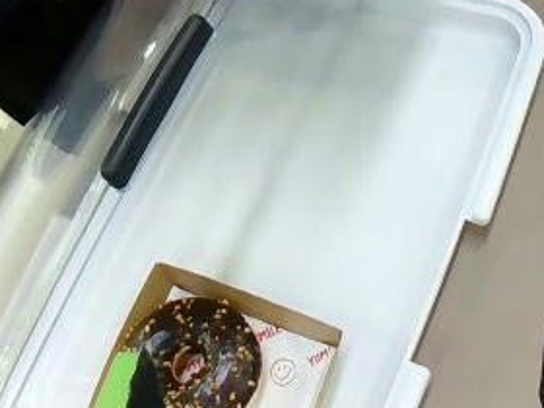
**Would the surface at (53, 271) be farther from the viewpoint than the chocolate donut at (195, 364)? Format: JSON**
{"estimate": true}

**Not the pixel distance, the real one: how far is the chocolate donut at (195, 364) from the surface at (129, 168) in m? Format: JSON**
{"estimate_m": 0.168}

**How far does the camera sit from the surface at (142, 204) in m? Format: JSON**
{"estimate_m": 0.537}

